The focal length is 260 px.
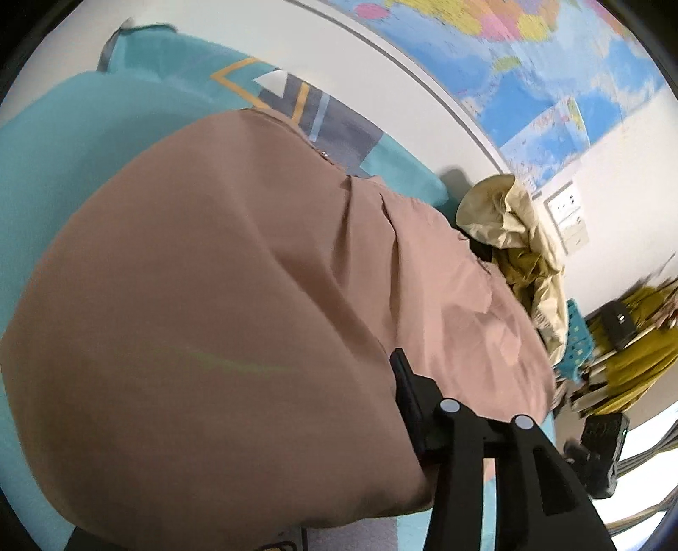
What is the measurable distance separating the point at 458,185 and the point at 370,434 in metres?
0.416

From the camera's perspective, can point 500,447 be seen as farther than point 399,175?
No

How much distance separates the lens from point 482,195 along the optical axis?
32.8 cm

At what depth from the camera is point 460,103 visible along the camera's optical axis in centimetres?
25.6

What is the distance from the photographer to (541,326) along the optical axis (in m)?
0.363

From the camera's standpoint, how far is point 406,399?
83 millimetres

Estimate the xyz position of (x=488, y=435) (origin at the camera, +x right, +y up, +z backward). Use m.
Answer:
(0.049, -0.047, -0.066)

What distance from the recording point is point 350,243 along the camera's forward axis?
13.2cm

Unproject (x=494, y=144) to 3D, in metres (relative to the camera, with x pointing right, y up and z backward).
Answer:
(0.237, 0.226, -0.299)

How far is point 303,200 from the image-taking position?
127 mm

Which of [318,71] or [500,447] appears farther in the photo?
[318,71]

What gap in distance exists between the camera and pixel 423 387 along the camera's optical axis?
8.7 cm

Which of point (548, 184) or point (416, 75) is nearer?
point (416, 75)

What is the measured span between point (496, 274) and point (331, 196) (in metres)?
0.281

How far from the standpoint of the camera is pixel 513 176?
27.3 cm

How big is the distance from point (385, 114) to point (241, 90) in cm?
18.8

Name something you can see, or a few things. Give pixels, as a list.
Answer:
- cluttered desk (627, 339)
- large dusty-pink garment (237, 305)
- blue crate (574, 339)

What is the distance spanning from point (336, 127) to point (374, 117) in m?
0.056
